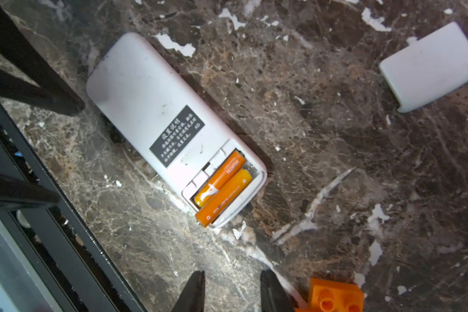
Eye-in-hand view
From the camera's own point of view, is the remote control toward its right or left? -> Left
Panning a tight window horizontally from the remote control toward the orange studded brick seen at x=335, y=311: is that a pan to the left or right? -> Right
